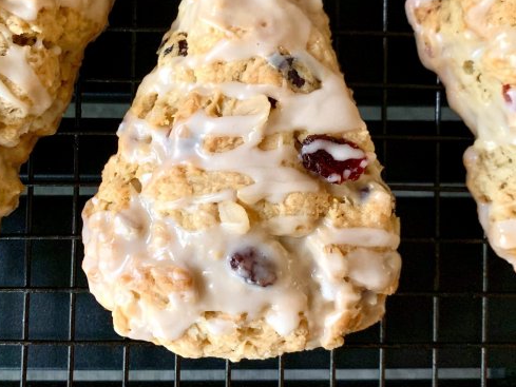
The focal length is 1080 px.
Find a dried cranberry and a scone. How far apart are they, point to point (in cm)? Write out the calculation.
Dried cranberry: at (332, 158), depth ≈ 25.8 cm
Scone: at (242, 176), depth ≈ 25.6 cm
Difference across the image ≈ 2.2 cm
Depth difference = 25.8 - 25.6 = 0.2 cm
Distance = √(difference across the image² + depth difference²) = √(2.2² + 0.2²) = 2.2 cm
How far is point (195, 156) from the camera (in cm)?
25.6
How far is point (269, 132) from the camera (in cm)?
25.7
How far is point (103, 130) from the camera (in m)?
0.318
